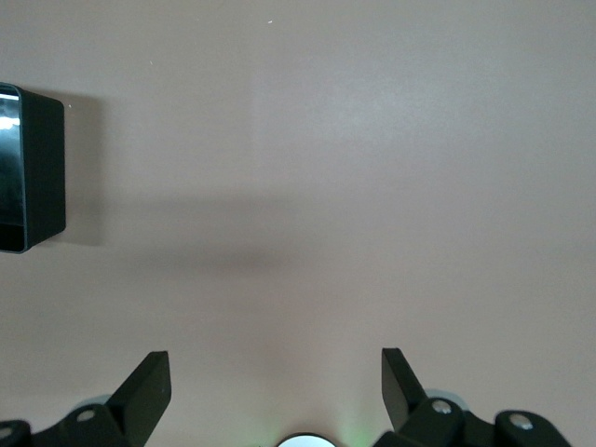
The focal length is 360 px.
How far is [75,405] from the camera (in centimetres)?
71.6

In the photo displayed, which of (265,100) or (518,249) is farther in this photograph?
(518,249)

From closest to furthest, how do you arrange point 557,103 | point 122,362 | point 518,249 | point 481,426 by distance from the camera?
1. point 481,426
2. point 557,103
3. point 518,249
4. point 122,362

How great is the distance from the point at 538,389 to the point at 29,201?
0.923 meters

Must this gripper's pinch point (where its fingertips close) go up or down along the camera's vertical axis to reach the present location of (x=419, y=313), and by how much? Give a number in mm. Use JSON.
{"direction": "down", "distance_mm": 99}

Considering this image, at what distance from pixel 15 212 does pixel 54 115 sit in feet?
0.626

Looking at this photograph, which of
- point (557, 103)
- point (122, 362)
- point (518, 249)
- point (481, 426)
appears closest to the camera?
point (481, 426)

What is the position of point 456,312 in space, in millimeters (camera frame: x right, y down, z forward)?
(279, 156, 641)

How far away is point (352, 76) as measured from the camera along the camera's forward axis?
56.1 cm

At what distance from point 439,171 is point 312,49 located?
280 millimetres

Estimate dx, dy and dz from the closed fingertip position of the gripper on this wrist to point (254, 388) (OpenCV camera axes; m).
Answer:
(-0.077, 0.256, 0.528)

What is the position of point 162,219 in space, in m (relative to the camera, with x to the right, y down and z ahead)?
(-0.239, -0.010, 0.623)

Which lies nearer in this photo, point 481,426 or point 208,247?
point 481,426

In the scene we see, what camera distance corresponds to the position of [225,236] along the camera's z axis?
0.626 metres

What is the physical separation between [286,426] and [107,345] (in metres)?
0.382

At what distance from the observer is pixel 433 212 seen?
0.603 meters

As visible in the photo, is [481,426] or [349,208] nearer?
[481,426]

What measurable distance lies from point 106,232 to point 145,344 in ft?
0.732

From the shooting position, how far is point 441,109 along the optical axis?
56.7 centimetres

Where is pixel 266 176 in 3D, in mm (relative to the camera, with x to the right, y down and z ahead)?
(-56, -81, 600)

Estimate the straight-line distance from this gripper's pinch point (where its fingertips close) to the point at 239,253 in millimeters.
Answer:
477

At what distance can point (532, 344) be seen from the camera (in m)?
0.649

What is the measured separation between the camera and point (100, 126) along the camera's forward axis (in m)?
0.591

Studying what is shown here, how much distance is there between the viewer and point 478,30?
0.540 m

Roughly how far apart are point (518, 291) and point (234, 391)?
0.555m

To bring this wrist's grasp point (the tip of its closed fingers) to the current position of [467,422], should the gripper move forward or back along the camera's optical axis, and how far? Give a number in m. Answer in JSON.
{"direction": "back", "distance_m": 0.064}

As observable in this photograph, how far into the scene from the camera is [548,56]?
0.544 m
